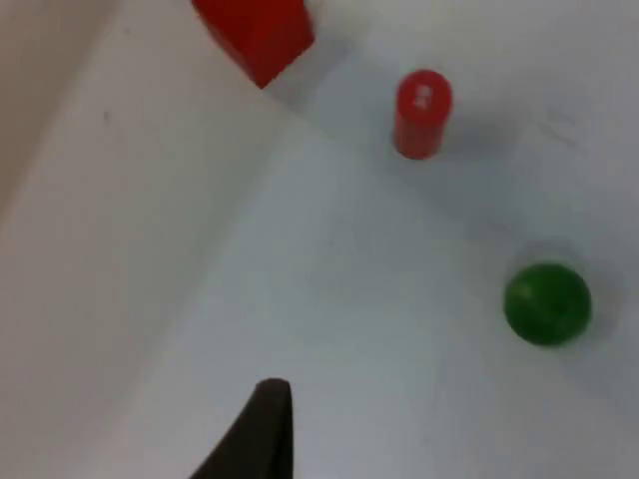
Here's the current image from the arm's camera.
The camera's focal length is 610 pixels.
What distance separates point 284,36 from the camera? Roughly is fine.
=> roughly 14 inches
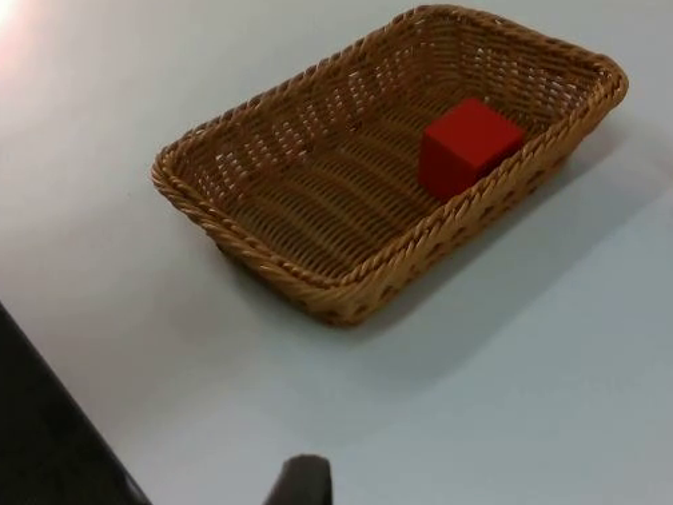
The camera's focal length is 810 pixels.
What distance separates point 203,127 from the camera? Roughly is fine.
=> roughly 22 inches
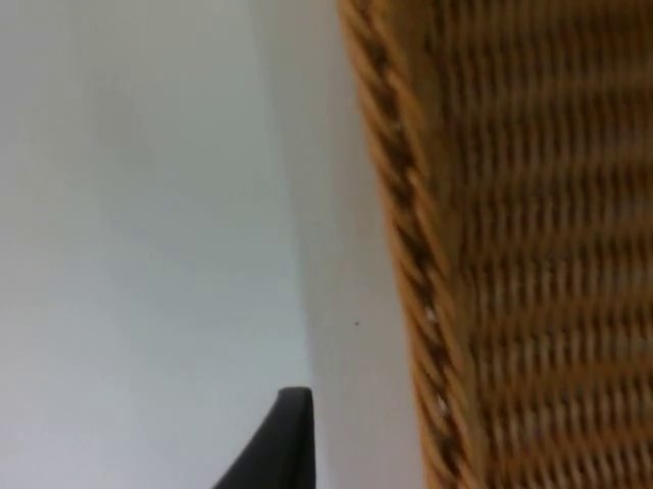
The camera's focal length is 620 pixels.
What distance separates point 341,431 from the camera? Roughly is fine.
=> roughly 9 inches
